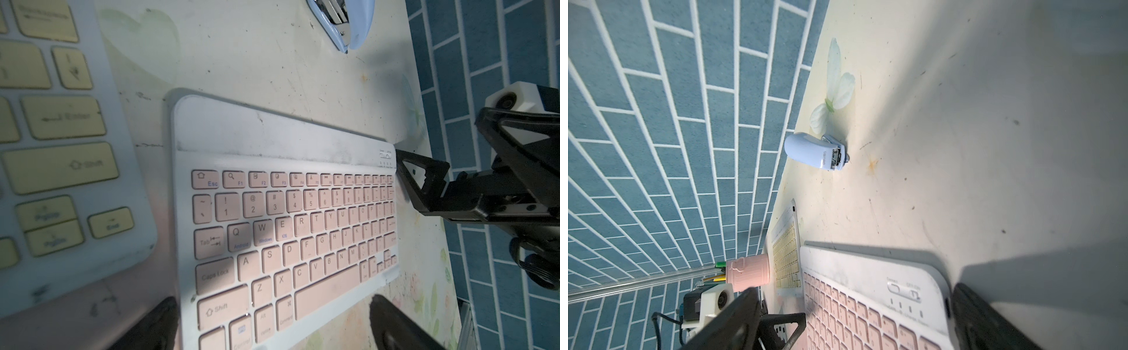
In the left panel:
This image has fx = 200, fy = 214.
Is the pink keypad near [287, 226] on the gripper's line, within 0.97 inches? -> Yes
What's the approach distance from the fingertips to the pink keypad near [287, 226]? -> Still 1.7 inches.
